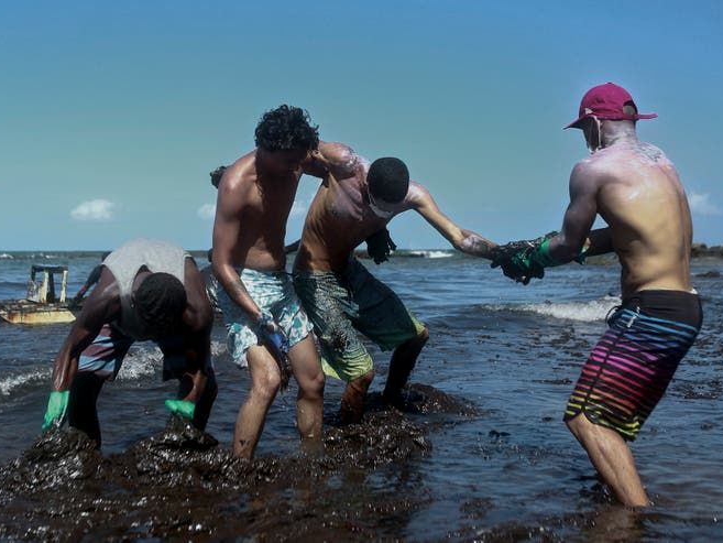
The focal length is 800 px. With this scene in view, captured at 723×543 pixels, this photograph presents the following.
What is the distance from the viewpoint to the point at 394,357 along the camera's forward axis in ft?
19.1

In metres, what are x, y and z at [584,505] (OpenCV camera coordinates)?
(1.09, 1.13, 3.86)

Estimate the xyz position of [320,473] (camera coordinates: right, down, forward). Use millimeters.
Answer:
(-228, 1131, 4494)

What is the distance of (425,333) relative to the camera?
575 centimetres

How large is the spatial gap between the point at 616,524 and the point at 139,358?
5998 millimetres

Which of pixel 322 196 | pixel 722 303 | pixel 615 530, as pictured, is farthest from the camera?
pixel 722 303

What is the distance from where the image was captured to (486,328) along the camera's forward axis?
40.1 feet

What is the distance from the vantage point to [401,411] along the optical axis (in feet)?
19.6

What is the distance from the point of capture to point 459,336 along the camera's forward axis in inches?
440

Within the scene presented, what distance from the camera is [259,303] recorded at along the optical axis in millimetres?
4545

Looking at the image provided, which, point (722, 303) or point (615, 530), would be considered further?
point (722, 303)

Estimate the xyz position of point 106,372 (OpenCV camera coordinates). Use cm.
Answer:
(-140, 55, 441)

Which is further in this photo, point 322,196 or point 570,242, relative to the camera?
point 322,196

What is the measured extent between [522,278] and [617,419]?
1.26 meters

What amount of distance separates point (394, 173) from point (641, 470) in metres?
2.21

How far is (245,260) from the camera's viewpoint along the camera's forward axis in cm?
456

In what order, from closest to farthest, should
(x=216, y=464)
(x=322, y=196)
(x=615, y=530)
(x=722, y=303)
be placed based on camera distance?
(x=615, y=530), (x=216, y=464), (x=322, y=196), (x=722, y=303)

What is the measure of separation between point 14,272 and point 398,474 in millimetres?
32134

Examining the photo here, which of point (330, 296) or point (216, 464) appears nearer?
point (216, 464)

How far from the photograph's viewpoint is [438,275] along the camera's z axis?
30.4 m

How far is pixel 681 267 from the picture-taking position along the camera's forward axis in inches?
144

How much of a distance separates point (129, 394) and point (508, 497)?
154 inches

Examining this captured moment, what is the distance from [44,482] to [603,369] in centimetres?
285
